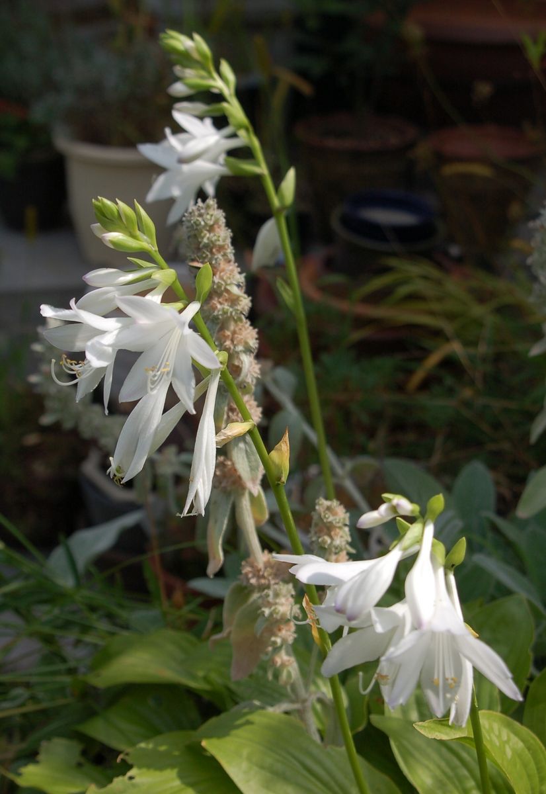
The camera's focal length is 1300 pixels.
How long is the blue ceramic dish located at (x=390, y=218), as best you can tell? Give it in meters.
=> 0.15 m.
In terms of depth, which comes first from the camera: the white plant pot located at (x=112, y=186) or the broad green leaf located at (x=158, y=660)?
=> The broad green leaf.
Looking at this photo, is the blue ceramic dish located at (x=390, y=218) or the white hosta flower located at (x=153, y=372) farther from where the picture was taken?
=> The blue ceramic dish.
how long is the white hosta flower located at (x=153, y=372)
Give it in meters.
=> 0.13 m.
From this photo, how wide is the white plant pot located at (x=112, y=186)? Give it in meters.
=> 0.23 m.
